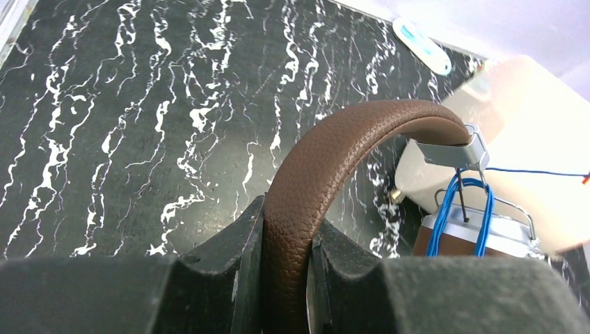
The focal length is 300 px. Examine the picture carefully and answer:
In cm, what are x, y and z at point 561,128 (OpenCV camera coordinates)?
(29.9, -4.6, 32.6)

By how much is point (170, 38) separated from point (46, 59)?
0.565 ft

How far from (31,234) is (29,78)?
21.1 centimetres

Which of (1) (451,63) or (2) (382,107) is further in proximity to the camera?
(1) (451,63)

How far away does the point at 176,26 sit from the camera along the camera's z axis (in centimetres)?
49.6

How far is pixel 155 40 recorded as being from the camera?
1.562ft

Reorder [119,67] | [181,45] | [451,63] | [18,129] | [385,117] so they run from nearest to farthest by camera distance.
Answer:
[385,117] → [18,129] → [119,67] → [181,45] → [451,63]

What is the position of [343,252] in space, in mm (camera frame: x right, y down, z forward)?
(15, 22, 81)

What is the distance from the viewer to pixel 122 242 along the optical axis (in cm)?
37.5

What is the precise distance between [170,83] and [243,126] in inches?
5.08

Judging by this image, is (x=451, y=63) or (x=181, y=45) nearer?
(x=181, y=45)

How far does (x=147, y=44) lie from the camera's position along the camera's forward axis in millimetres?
469

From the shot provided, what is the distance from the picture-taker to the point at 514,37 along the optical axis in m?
0.717

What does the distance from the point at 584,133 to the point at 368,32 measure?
0.434 meters

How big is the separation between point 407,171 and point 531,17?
20.75 inches

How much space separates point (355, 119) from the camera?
0.111m

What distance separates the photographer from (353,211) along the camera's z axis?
19.49 inches

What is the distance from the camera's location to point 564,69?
2.618ft

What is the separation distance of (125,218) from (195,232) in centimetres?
8.9

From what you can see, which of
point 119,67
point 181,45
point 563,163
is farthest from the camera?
point 181,45

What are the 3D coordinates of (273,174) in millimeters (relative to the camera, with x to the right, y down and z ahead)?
(-26, 7, 470)

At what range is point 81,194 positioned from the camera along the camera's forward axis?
37.7 centimetres

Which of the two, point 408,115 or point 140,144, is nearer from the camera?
point 408,115
